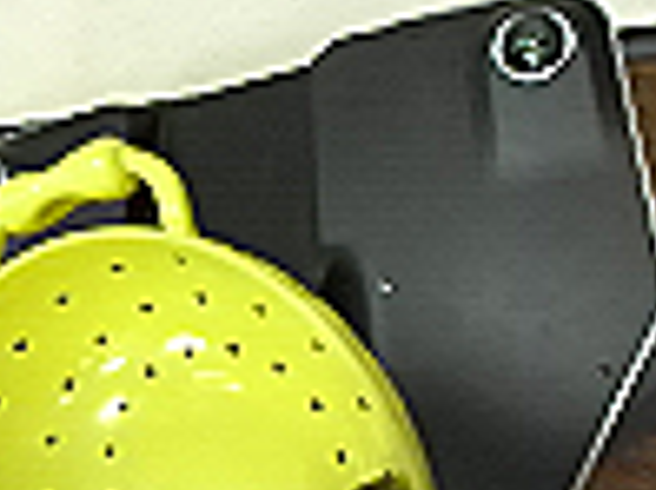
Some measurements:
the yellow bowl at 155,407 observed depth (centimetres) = 15.8
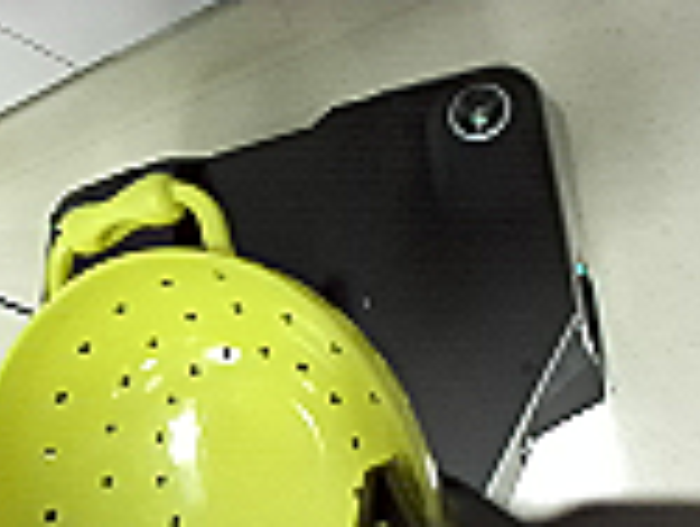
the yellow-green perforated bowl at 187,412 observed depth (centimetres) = 15.6
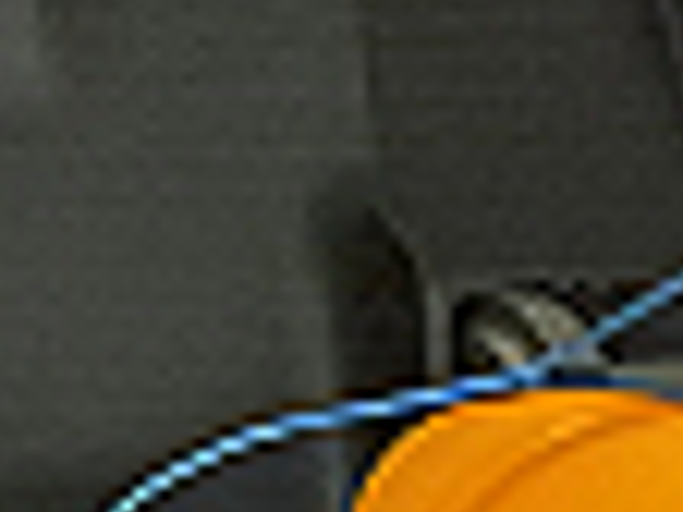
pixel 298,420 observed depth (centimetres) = 40.3
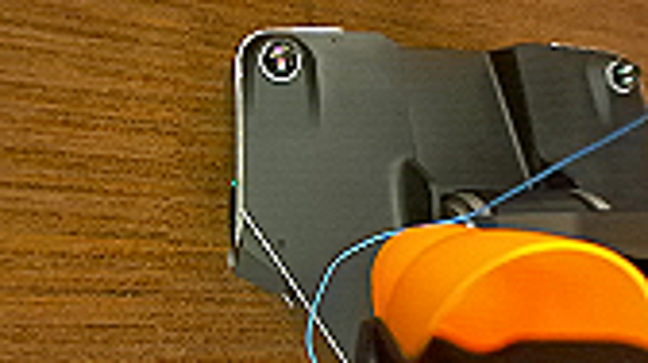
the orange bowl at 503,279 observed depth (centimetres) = 18.3
